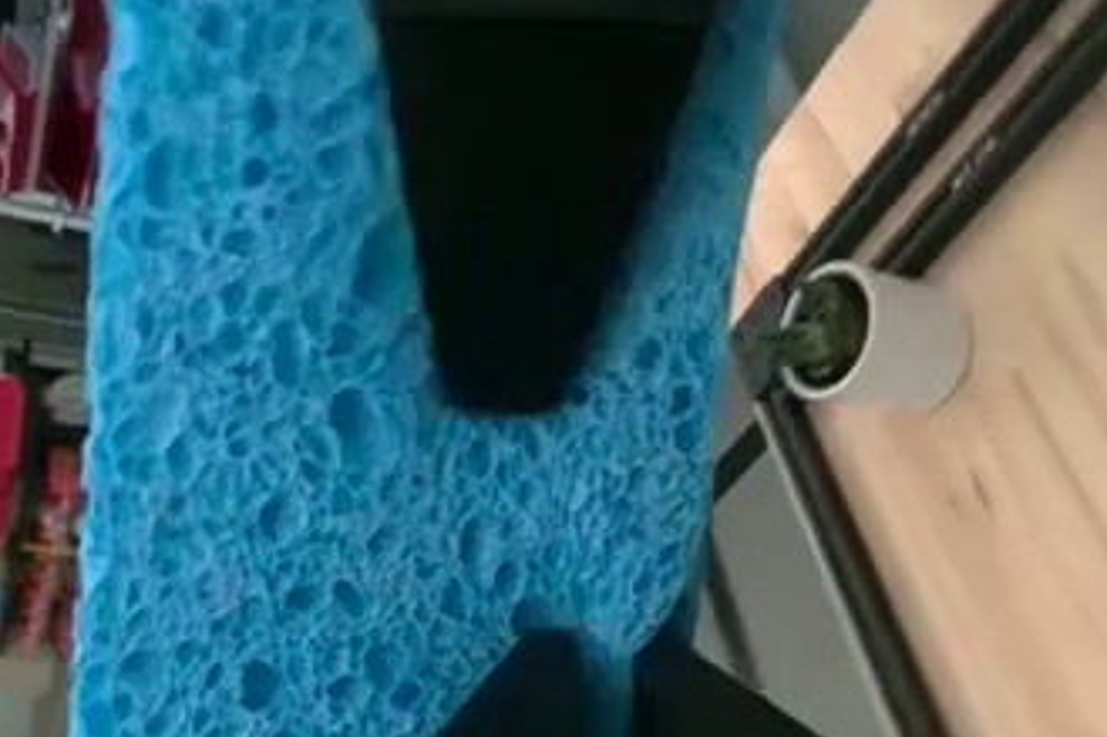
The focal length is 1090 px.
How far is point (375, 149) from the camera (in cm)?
10.3
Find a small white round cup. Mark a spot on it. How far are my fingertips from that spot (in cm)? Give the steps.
Where the fingertips would meet: at (608, 689), depth ~ 11.0 cm
Small white round cup: at (869, 338), depth ~ 56.8 cm
Ahead = object depth - fingertip depth = 56.8 - 11.0 = 45.8 cm
Right of the fingertips ~ 17.9 cm
Down from the fingertips ~ -10.3 cm
Straight-line distance = sqrt(ahead**2 + right**2 + down**2) = sqrt(45.8**2 + 17.9**2 + (-10.3)**2) = 50.2 cm
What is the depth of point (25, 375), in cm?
289.8
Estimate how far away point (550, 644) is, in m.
0.100
